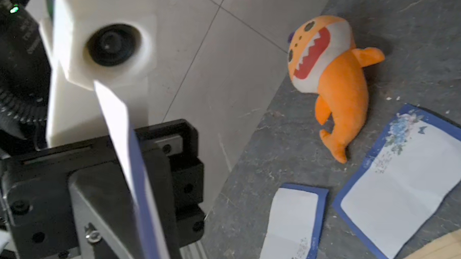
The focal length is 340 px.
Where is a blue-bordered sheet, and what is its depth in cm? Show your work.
Position in the image: (424, 153)
Opposite edges: (372, 148), (438, 206)
Span in pixels = sqrt((438 - 372)^2 + (206 - 148)^2) = 88 px
Real span ≈ 11.3 cm
Depth = focal length * real span / span in pixels = 340 * 11.3 / 88 = 43.7 cm
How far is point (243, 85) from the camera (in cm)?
78.0
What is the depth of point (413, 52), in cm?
48.3
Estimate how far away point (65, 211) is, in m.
0.163
